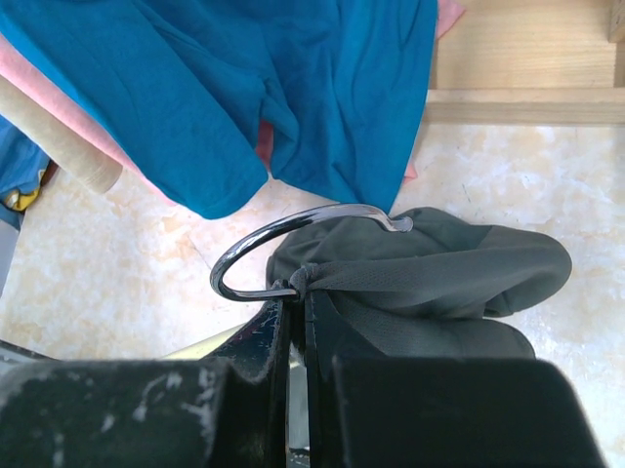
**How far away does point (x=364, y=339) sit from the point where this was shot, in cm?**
It's roughly 8.9 centimetres from the lens.

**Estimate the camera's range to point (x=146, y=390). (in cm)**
3.2 centimetres or so.

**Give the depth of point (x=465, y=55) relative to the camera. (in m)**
Approximately 0.471 metres.

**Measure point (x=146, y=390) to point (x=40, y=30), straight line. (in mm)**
About 216 millimetres, straight-line.

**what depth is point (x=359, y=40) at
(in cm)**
Looks like 44.6 centimetres.

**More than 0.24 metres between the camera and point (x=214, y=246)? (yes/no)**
Yes.

